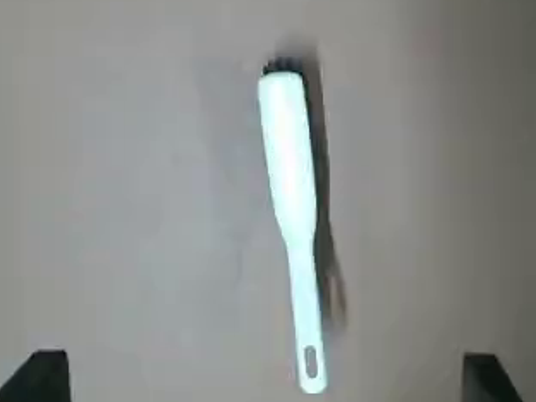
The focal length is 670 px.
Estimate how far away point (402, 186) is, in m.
0.622
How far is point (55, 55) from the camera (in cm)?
61.0
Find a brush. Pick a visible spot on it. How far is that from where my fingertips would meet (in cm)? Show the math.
Where the fingertips would meet: at (270, 365), depth ≈ 15.6 cm
Brush: at (291, 219), depth ≈ 57.6 cm
Ahead = object depth - fingertip depth = 57.6 - 15.6 = 42.0 cm
Right of the fingertips ≈ -0.4 cm
Down from the fingertips ≈ 1.0 cm
Total distance = √(ahead² + right² + down²) = √(42.0² + (-0.4)² + 1.0²) = 42.0 cm
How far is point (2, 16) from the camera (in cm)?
60.5
